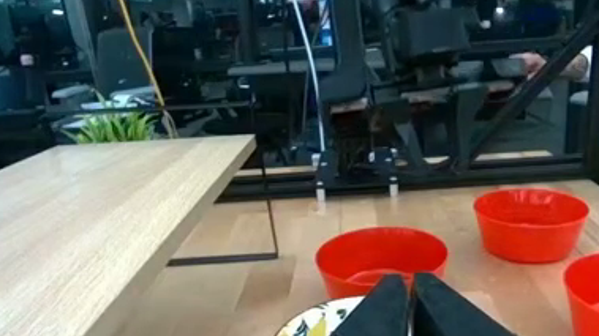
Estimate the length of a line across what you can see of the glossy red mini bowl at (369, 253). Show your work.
Physical size ≈ 11.7 cm
Opposite edges: (320, 272), (443, 243)
Size in pixels = sqrt((443 - 320)^2 + (272 - 243)^2) = 126 px
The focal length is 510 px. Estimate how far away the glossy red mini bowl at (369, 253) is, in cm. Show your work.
Distance = focal length * physical size / size in pixels = 510 * 11.7 / 126 = 47.4 cm
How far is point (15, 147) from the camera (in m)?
2.075
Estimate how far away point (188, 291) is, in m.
0.522
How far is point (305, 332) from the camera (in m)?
0.357
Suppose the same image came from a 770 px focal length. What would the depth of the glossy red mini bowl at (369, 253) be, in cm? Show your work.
Distance = focal length * physical size / size in pixels = 770 * 11.7 / 126 = 71.5 cm
